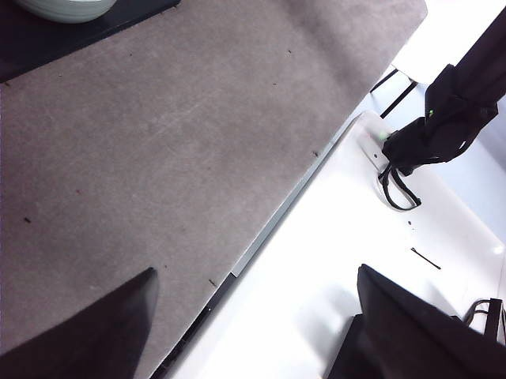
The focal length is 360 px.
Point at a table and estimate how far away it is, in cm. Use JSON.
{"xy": [158, 174], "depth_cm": 34.2}
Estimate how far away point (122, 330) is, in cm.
9.6
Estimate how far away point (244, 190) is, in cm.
38.4
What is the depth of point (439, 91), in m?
0.438
